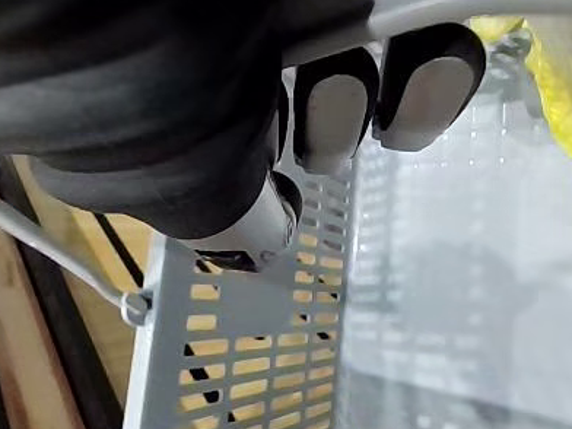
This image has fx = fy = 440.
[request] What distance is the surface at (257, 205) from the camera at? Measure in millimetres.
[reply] 91 mm.
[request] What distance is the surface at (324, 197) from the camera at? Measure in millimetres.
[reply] 329 mm.
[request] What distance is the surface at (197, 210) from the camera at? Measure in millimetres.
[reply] 78 mm.
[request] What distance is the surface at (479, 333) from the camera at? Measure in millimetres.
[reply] 303 mm.
